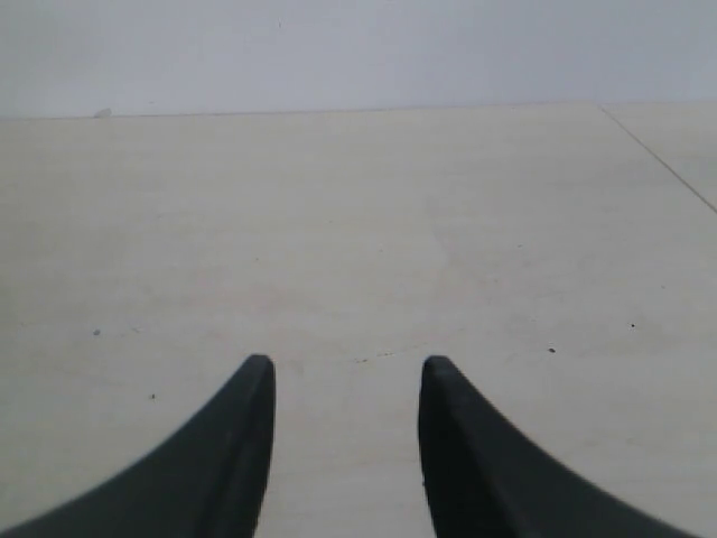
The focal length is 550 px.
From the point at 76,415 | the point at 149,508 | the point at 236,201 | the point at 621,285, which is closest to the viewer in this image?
the point at 149,508

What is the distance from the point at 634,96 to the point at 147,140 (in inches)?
24.06

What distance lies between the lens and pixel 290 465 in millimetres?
290

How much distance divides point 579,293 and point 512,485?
1.204 ft

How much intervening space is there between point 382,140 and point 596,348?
1.129ft

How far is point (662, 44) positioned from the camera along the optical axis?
690 millimetres

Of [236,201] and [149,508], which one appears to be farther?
[236,201]

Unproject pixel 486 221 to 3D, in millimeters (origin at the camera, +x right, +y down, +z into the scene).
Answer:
(115, -22, 489)

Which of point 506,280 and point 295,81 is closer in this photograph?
point 506,280

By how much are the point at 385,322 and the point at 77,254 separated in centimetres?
25.0

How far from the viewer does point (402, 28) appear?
64.1 centimetres

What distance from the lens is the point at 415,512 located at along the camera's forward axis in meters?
0.27

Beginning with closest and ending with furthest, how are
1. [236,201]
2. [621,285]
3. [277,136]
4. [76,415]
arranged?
[76,415]
[621,285]
[236,201]
[277,136]

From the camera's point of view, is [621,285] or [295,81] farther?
[295,81]

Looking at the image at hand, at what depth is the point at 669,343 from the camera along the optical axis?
368mm

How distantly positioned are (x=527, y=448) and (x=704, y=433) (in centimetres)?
29.3

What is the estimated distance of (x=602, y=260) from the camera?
44.3 centimetres

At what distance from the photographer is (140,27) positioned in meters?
0.60

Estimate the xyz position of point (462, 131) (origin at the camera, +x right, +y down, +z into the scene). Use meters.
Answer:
(0.123, -0.134, 0.648)

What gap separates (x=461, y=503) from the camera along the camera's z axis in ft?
0.29

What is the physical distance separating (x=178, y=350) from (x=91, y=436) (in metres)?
0.07

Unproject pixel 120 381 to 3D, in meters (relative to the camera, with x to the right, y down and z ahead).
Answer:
(-0.142, 0.082, 0.334)

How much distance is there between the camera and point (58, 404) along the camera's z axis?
0.32m
